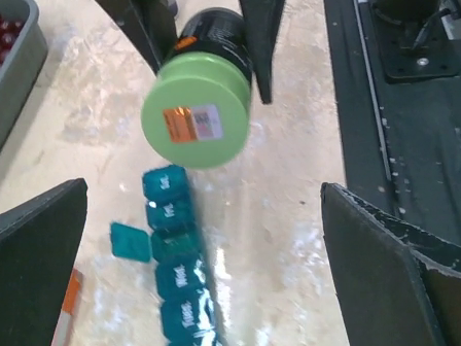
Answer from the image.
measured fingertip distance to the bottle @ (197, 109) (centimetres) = 4.3
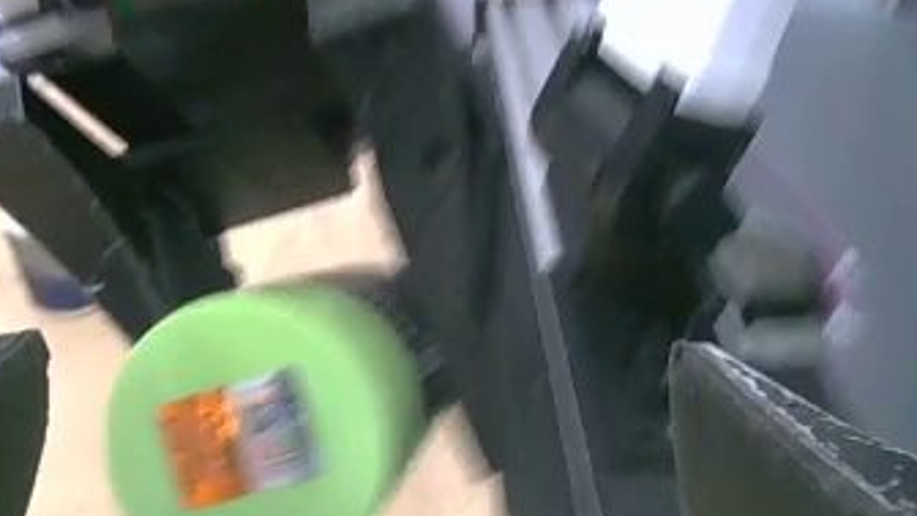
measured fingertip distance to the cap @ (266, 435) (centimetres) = 3.4
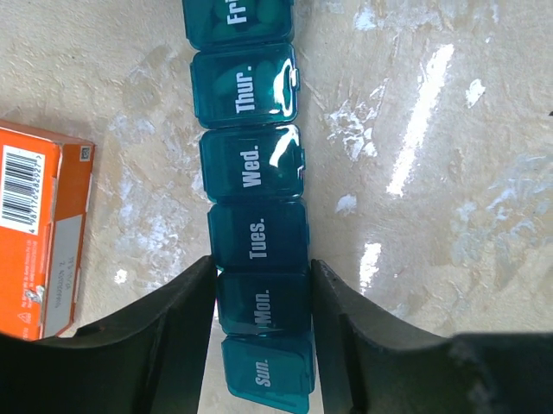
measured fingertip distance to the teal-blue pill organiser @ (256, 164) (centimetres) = 4.8
